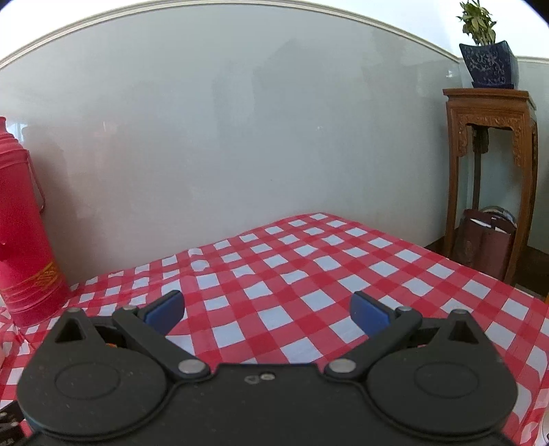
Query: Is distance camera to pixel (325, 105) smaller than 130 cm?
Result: Yes.
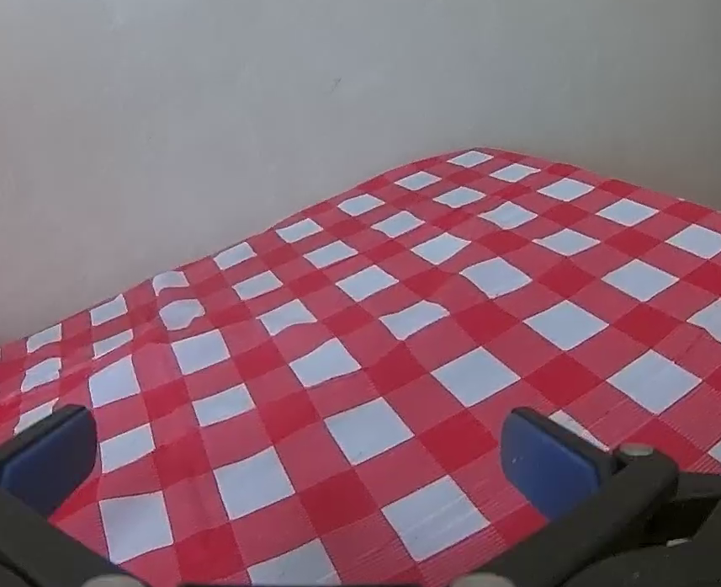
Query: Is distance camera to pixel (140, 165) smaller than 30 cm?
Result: No.
